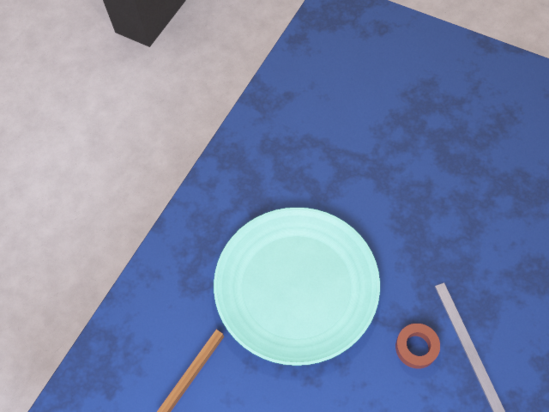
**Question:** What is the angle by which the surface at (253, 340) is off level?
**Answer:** 25°

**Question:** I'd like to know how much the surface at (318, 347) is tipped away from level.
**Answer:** 22°

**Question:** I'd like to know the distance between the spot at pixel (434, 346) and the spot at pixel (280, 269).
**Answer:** 9.2 inches

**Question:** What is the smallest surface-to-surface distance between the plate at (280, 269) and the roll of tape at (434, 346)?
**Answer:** 1.6 inches

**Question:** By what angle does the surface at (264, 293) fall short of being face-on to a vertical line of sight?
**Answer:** 0°

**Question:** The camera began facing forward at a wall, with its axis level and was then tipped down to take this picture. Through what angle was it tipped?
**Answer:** 64°

